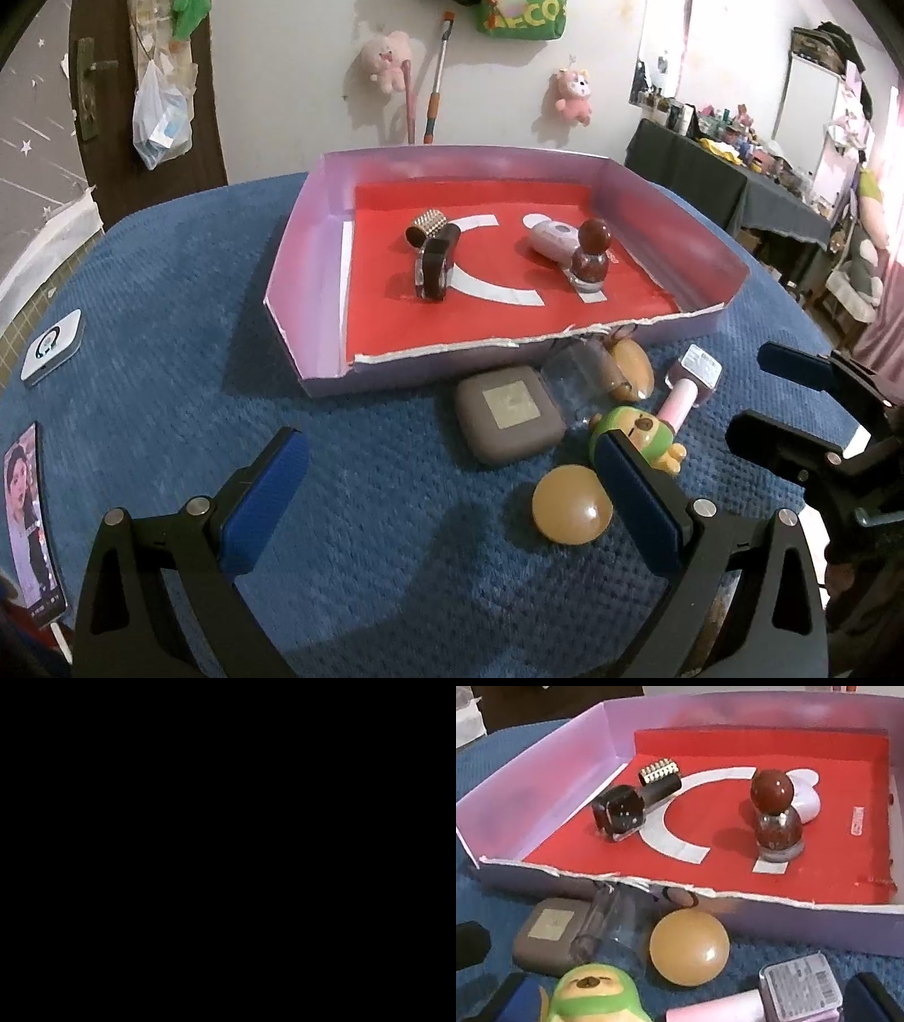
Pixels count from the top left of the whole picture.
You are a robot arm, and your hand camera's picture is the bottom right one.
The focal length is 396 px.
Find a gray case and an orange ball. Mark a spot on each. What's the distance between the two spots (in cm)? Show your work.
Gray case: pixel (552, 934), depth: about 20.7 cm
Orange ball: pixel (689, 948), depth: about 18.2 cm
Gap across the image: about 7.6 cm
Depth gap = 20.7 - 18.2 = 2.5 cm
Total distance = sqrt(gap across the image^2 + depth gap^2) = sqrt(7.6^2 + 2.5^2) = 8.0 cm
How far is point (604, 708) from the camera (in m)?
0.392
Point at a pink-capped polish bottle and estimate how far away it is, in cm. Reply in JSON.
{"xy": [763, 1006], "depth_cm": 15.7}
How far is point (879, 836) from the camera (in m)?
0.247
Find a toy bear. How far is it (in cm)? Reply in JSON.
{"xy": [596, 1014], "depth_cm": 14.9}
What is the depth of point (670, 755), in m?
0.397
